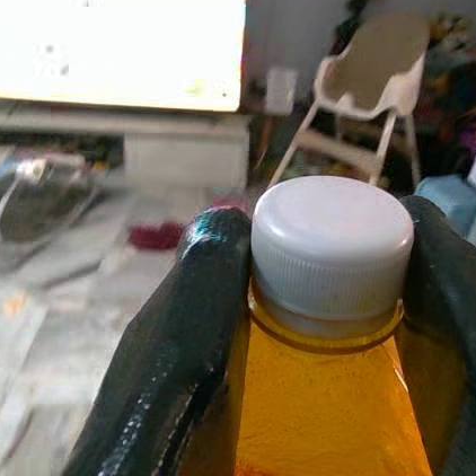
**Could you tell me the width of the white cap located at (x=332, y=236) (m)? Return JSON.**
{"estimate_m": 0.025}

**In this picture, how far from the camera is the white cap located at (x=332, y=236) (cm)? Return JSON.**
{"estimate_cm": 7.1}

